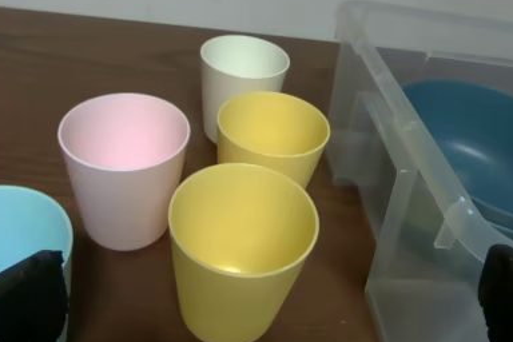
Q: Tell me how far into the scene the pink cup seen at (123,134) sits, measured from the camera.
A: ~29.5 centimeters.
Q: Could you estimate how far the white cup seen at (245,62) is from the camera?
A: ~39.0 centimeters.
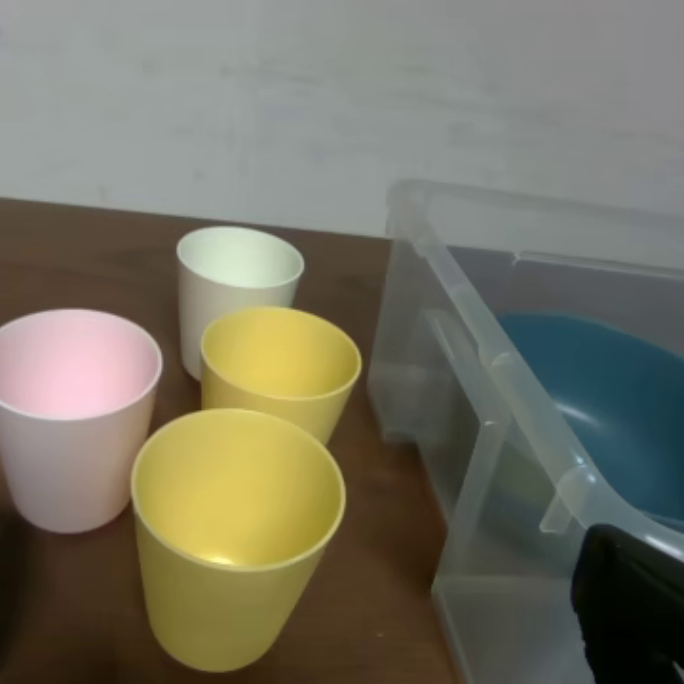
Q: Tell me how far into the scene the white cup seen at (240,265) sits, measured from the camera.
A: ~39.0 centimeters.
Q: Could you estimate how far the pink cup seen at (67,367) is from the camera?
A: ~29.5 centimeters.
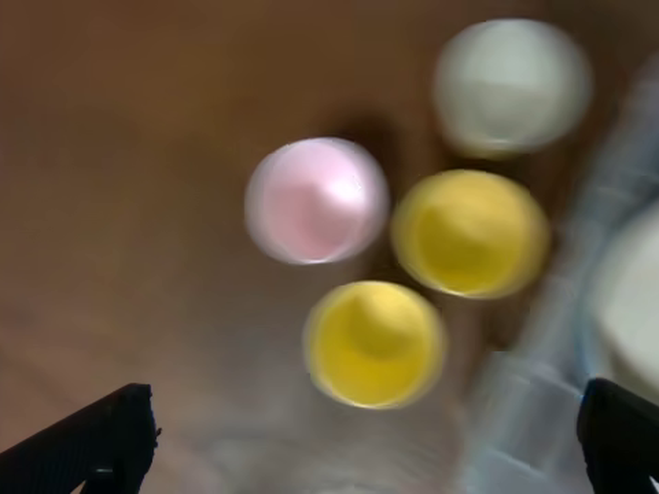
Q: Tell me how far into the scene the pink cup sits, measured from the camera.
A: ~29.6 centimeters.
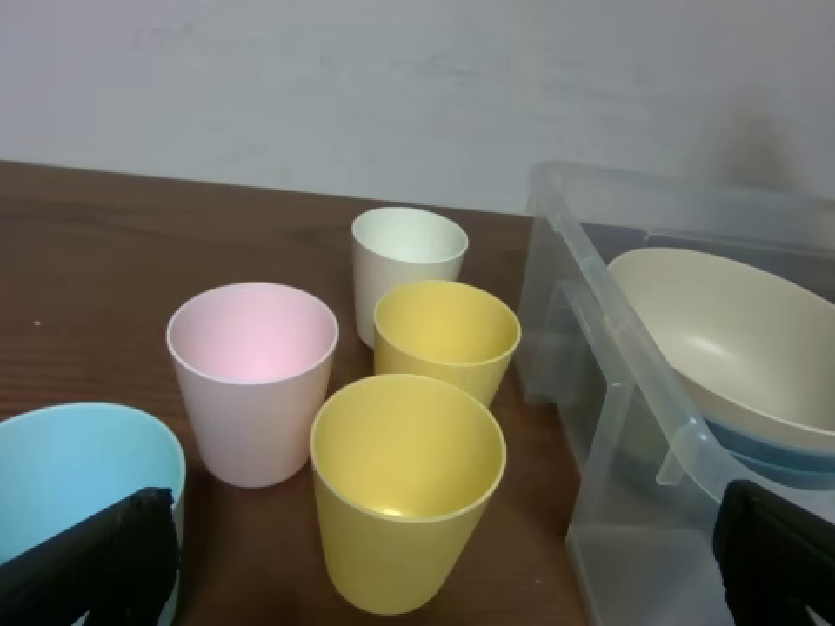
Q: Tell me how far into the scene the white cup seen at (409,242) sits, measured from the camera.
A: ~39.0 centimeters.
